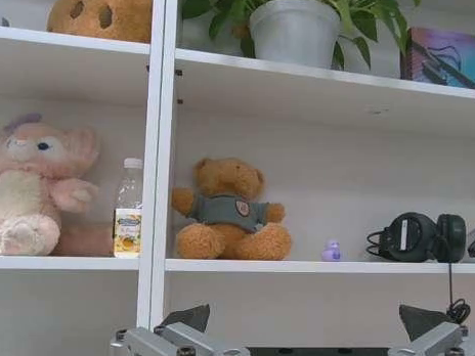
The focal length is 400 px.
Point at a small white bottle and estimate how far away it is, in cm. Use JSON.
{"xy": [128, 213], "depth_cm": 64.5}
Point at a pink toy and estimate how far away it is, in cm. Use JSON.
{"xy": [39, 161], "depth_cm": 70.4}
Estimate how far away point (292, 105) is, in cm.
83.7
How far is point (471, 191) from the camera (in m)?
1.039
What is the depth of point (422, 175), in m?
1.009
